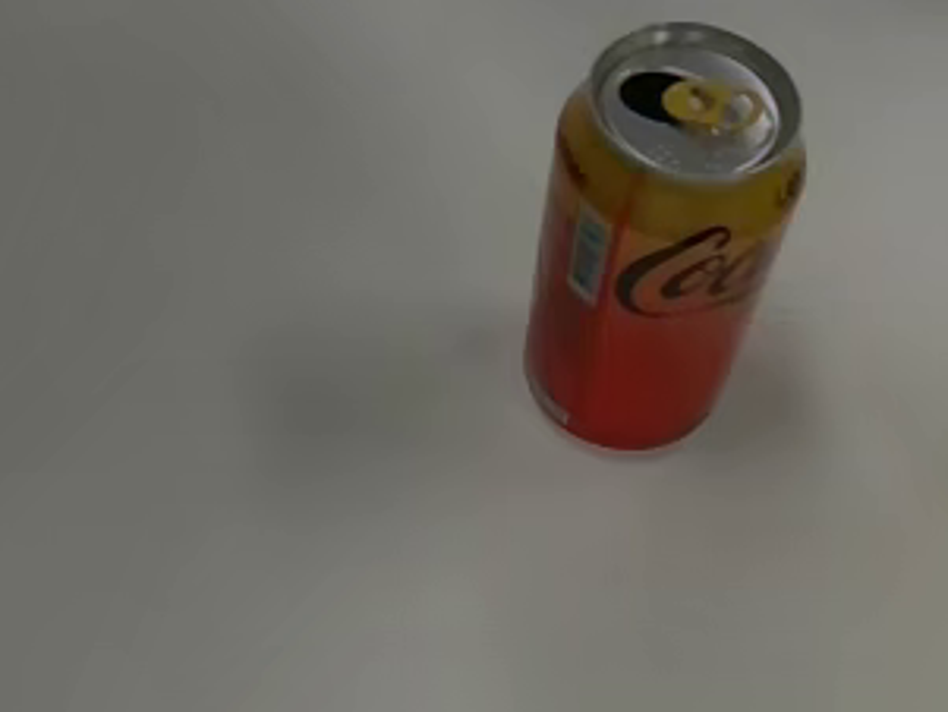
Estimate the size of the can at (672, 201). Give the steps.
True span ~ 12.6 cm
Endpoints: (635, 448), (699, 28)
Apparent span = sqrt((699 - 635)**2 + (448 - 28)**2) = 425 px
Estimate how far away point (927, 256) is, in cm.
45.6
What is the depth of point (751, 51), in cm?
31.5
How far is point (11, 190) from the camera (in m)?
0.413
